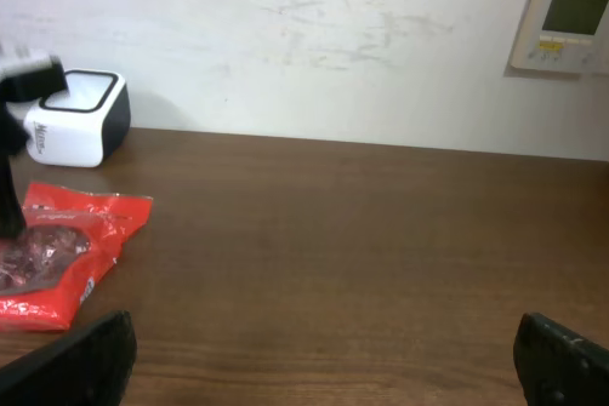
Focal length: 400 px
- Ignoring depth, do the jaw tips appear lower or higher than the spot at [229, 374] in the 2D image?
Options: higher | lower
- higher
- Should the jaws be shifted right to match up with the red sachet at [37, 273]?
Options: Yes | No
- No
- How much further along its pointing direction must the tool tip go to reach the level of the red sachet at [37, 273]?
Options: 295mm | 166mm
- 166mm
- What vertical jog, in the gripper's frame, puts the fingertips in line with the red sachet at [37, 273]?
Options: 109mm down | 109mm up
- 109mm down
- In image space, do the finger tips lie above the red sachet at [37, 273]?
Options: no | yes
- no
